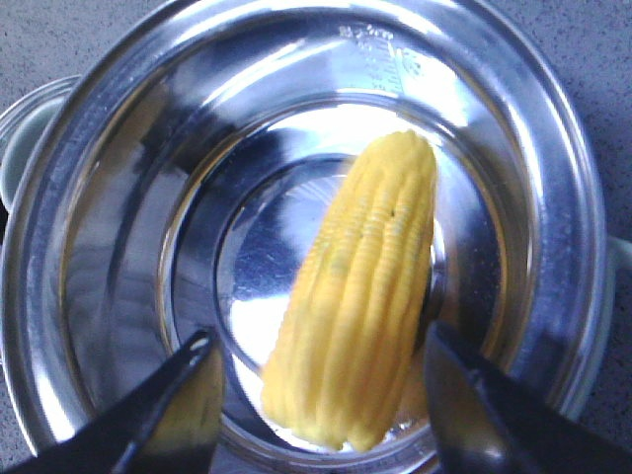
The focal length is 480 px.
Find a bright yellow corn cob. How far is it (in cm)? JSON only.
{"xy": [337, 367], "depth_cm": 17.5}
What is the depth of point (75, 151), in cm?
23.5
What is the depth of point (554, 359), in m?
0.139
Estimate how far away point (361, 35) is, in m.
0.218
